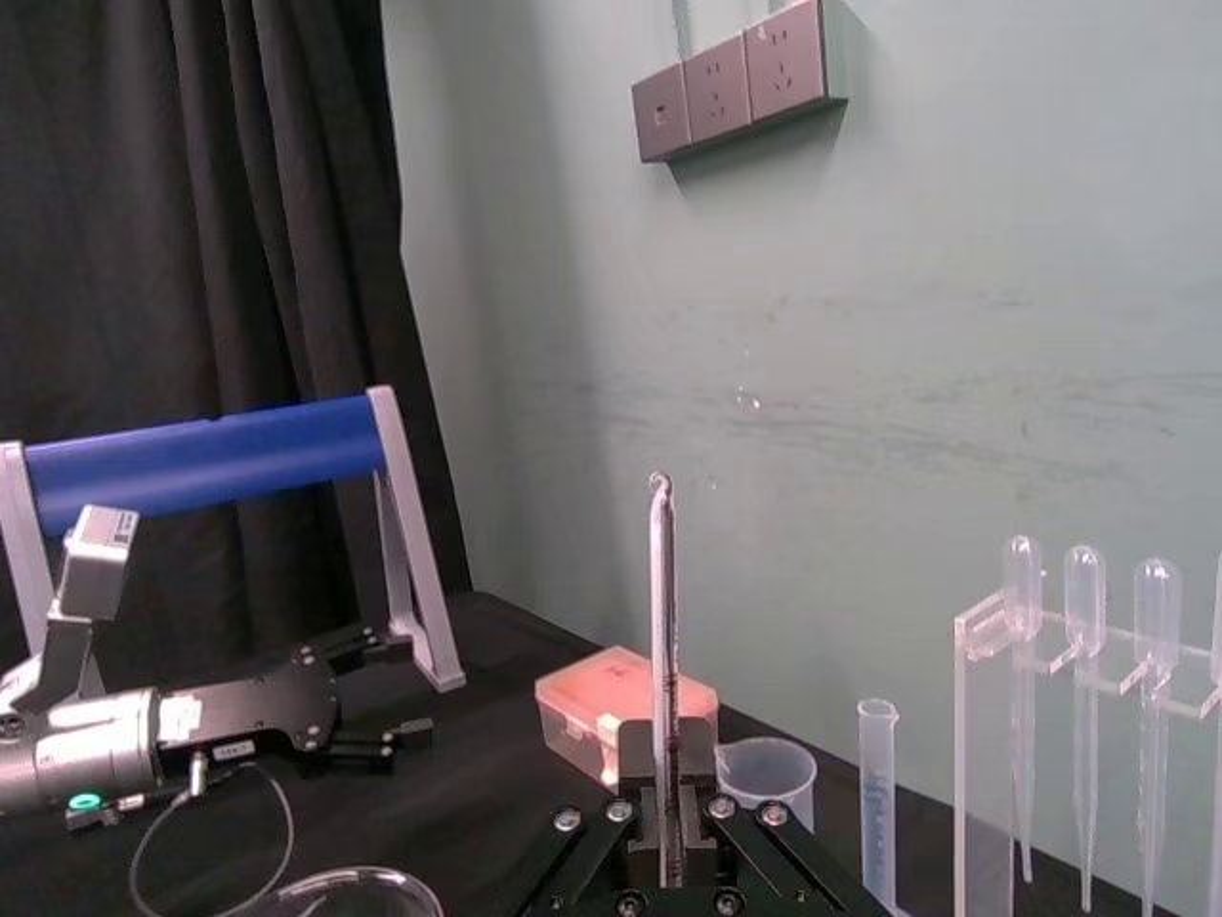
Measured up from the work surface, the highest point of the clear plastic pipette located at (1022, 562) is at 0.215 m.
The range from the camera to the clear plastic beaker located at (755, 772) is 0.448 m.
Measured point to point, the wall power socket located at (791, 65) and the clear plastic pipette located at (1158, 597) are 0.602 m apart.
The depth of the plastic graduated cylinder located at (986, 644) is 0.305 m.
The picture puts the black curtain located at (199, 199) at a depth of 1.044 m.
